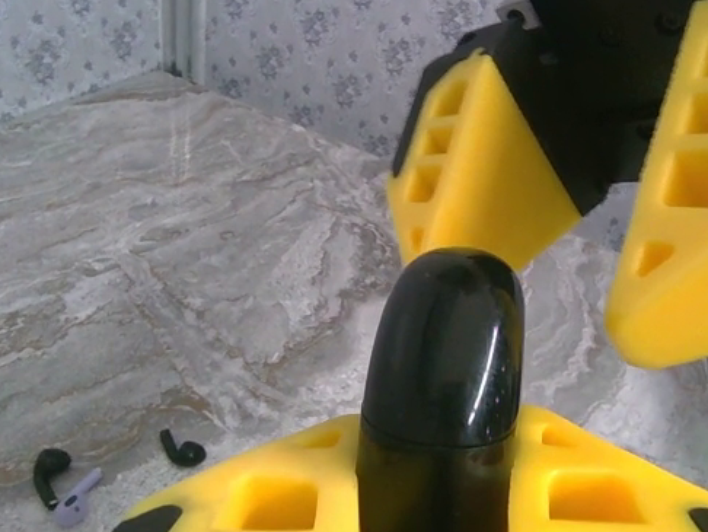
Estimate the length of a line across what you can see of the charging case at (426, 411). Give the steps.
Real size ≈ 1.8 cm
Endpoints: (361, 404), (516, 421)
Apparent size = √((516 - 361)² + (421 - 404)²) = 156 px
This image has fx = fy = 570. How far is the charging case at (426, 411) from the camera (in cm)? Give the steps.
Distance = focal length × real size / apparent size = 570 × 1.8 / 156 = 6.6 cm
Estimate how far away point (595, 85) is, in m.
0.148
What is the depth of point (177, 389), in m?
0.367
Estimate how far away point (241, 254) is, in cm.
48.7
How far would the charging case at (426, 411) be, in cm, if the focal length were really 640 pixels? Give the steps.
Distance = focal length × real size / apparent size = 640 × 1.8 / 156 = 7.4 cm
